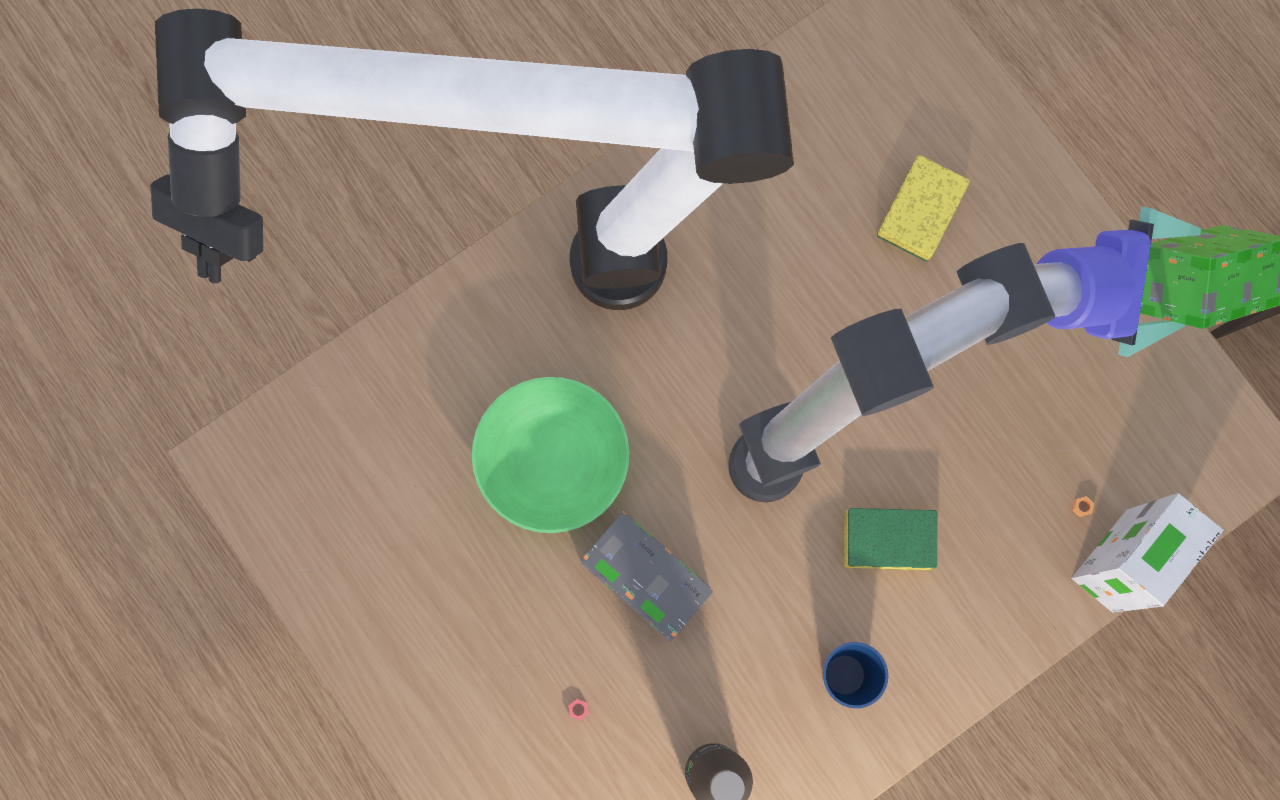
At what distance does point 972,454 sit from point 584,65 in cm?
127.2

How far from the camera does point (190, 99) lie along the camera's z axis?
1.470m

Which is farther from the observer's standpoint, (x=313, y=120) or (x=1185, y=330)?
(x=313, y=120)

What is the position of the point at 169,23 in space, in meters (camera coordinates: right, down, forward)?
(-0.436, -0.349, 1.486)

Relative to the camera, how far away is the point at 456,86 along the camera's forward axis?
1383 millimetres

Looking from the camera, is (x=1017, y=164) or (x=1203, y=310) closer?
(x=1203, y=310)

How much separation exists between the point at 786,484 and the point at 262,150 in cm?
138.7

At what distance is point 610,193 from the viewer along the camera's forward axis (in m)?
1.621

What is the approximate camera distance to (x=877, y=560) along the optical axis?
167.5cm

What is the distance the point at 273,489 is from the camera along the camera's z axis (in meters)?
1.715

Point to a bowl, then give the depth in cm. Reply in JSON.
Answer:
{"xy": [550, 454], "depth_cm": 172.0}

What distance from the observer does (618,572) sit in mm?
1632

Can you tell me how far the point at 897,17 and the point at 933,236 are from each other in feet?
0.869

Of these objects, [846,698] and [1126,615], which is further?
[1126,615]

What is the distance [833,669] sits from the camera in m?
1.685

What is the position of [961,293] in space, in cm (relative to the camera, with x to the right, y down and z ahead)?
(25.7, -8.5, 128.2)

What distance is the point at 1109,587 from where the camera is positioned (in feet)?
5.333

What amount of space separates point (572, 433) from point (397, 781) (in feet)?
1.334
